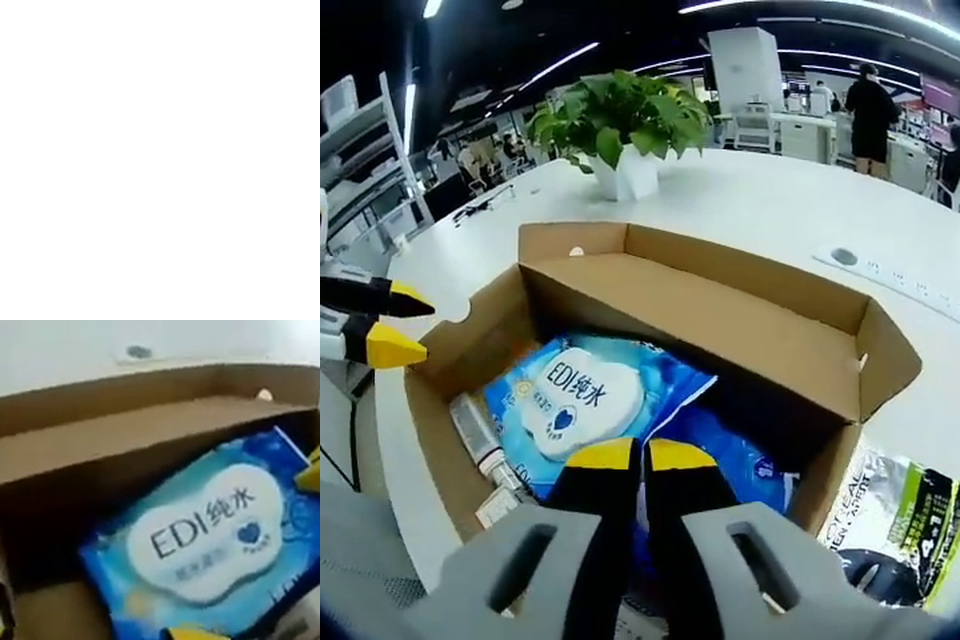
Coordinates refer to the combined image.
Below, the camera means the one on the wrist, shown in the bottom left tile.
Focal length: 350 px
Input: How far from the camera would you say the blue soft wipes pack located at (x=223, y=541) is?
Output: 210 mm.
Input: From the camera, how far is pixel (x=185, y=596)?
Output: 196 mm.
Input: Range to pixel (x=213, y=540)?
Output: 211 mm.
